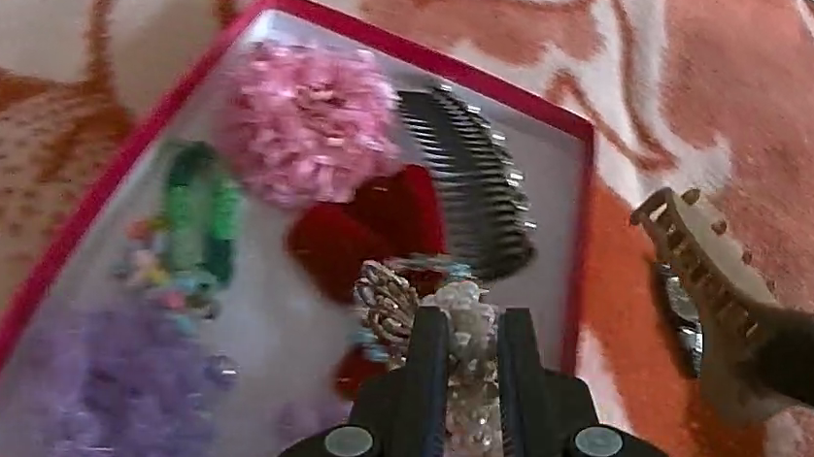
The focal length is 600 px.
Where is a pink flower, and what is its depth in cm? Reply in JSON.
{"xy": [306, 119], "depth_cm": 26.6}
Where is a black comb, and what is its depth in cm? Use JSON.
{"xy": [479, 185], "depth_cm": 29.4}
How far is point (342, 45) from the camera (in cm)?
33.9
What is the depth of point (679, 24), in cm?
50.3
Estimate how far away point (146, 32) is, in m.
0.30
